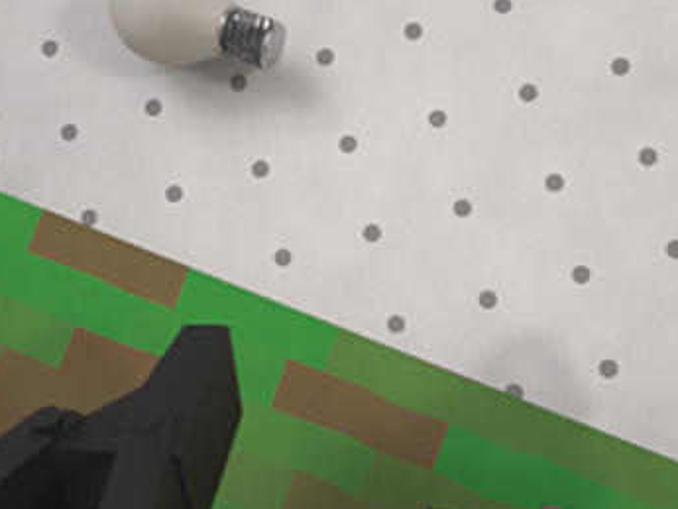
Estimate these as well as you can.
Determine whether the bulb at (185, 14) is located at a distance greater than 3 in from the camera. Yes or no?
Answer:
yes
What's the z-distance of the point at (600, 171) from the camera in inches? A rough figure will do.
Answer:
approx. 6 in
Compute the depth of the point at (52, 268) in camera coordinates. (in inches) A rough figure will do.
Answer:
approx. 7 in
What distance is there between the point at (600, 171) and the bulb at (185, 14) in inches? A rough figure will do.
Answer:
approx. 4 in
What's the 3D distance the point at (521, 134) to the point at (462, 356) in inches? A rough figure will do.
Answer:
approx. 2 in
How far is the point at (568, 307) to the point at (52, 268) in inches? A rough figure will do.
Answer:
approx. 5 in
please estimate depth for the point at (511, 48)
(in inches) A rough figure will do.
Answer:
approx. 7 in
